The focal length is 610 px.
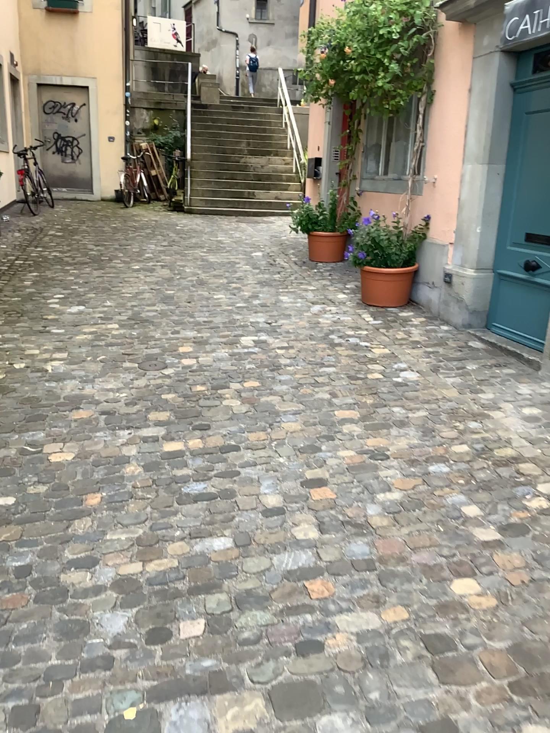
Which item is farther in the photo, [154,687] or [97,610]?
[97,610]

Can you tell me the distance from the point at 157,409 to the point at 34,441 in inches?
26.0

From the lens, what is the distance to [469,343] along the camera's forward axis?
4.58 m

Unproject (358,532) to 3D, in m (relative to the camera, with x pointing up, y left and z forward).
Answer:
(-0.68, -0.33, 2.39)

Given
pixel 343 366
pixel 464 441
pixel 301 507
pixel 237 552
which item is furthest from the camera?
pixel 343 366

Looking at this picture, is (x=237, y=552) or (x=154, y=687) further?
(x=237, y=552)

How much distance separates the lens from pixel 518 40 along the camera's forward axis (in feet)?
10.2

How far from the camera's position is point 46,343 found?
4.28 metres

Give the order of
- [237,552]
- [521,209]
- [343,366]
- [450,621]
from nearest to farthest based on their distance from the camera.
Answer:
[450,621] < [237,552] < [343,366] < [521,209]

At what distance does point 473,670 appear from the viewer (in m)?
1.75

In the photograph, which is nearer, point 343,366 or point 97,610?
point 97,610

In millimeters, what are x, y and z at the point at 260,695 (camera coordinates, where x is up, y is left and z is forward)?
(-930, 36, 1687)

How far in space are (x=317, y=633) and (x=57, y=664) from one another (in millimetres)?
772

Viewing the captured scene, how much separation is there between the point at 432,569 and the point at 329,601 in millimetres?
413

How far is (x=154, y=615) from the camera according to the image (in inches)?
77.0

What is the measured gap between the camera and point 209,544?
2305mm

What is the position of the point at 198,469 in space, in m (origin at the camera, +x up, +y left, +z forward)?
(-0.51, 0.35, 2.81)

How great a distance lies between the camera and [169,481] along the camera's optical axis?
272cm

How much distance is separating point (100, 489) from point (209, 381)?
4.17ft

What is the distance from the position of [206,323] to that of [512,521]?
9.78 feet

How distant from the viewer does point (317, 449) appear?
3.02 meters

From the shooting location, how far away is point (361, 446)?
3.05 m

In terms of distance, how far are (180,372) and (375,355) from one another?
1.37 m
